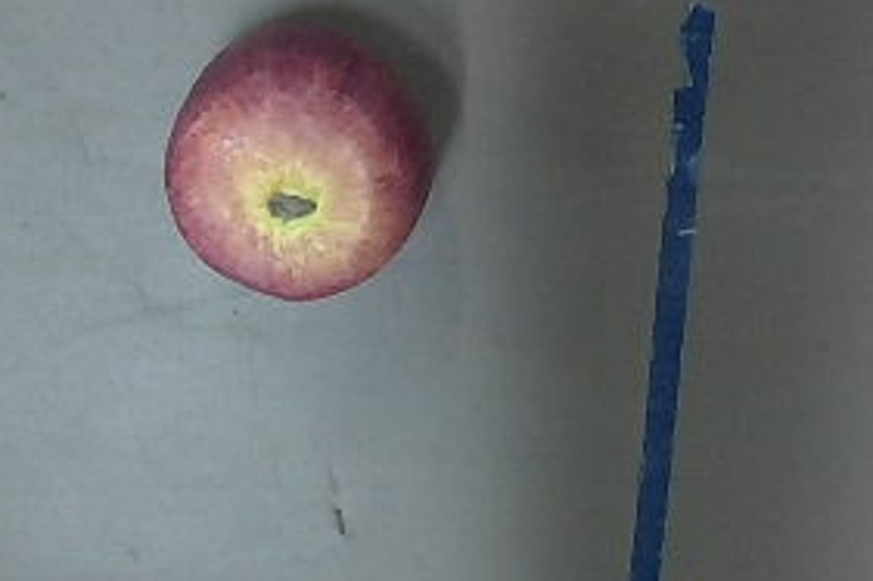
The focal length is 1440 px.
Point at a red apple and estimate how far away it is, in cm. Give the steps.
Location: (299, 156)
Edge pixels: (239, 282), (357, 45)
Span in pixels = √((357 - 239)² + (282 - 45)²) = 265 px
Actual span ≈ 7.2 cm
Distance = focal length × actual span / span in pixels = 1440 × 7.2 / 265 = 39.1 cm
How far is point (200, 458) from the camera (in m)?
0.471
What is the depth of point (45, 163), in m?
0.444
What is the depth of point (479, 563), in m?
0.482
